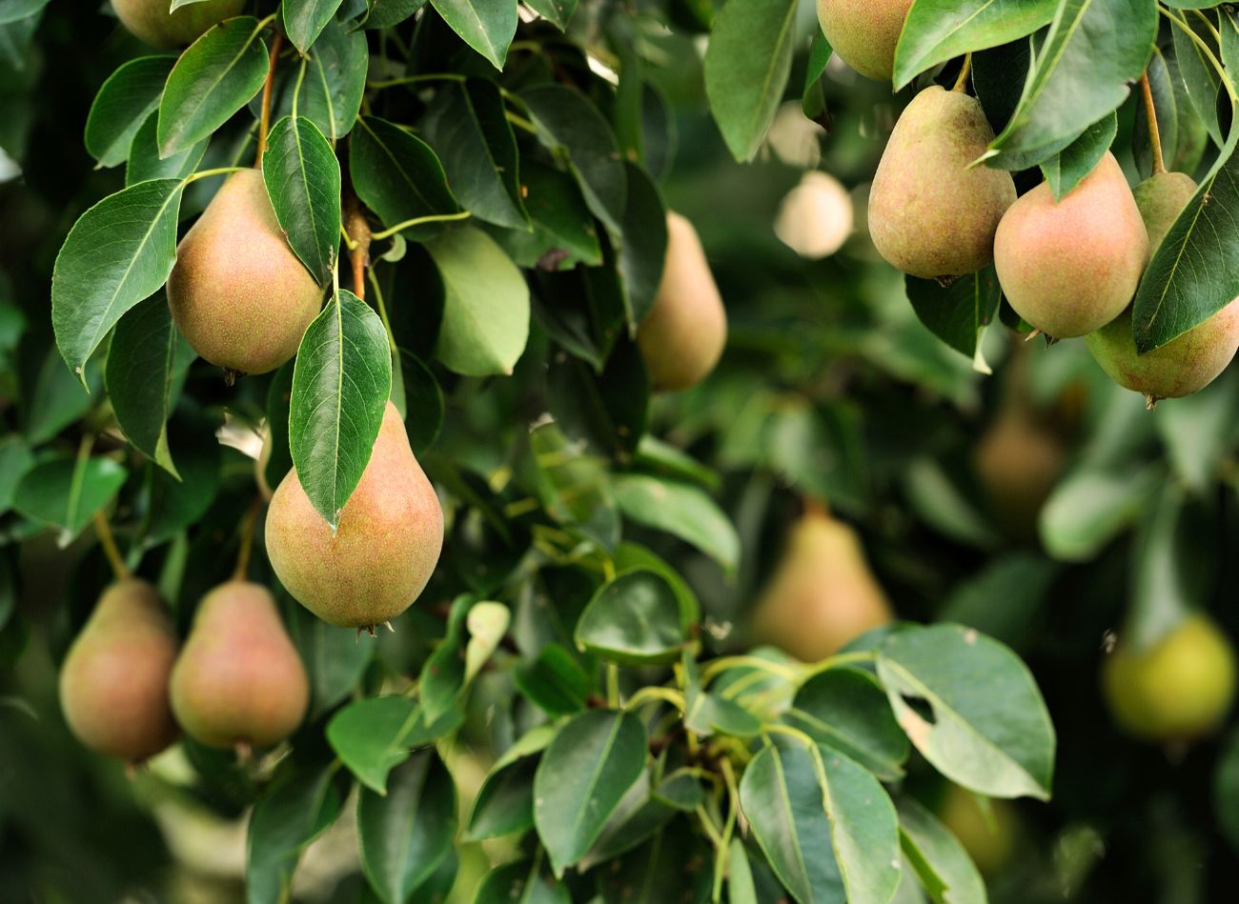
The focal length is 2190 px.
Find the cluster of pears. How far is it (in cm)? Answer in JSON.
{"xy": [186, 681], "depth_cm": 101.6}
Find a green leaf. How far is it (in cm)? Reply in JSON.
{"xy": [338, 400], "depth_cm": 74.2}
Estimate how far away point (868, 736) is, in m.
0.971
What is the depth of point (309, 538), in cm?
75.7
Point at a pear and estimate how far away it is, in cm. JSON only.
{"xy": [360, 539], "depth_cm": 75.7}
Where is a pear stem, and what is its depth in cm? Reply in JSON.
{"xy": [268, 99], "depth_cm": 82.1}
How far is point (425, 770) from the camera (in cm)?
101.0
